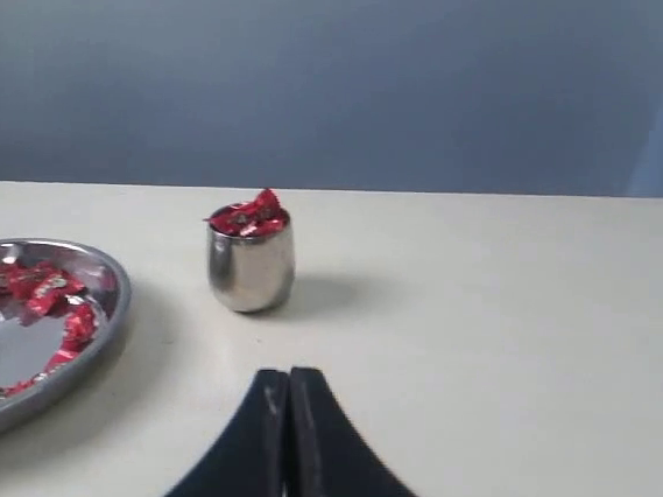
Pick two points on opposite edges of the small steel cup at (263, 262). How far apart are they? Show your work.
Real size ≈ 7.0 cm
Opposite edges: (207, 270), (294, 259)
Apparent size = sqrt((294 - 207)^2 + (270 - 259)^2) = 88 px
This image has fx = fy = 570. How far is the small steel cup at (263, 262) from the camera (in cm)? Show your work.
Depth = focal length * real size / apparent size = 570 * 7.0 / 88 = 45.3 cm
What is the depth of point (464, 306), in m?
0.48
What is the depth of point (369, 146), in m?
0.90
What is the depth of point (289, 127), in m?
0.90
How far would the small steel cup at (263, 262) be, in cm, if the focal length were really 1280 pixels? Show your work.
Depth = focal length * real size / apparent size = 1280 * 7.0 / 88 = 101.8 cm
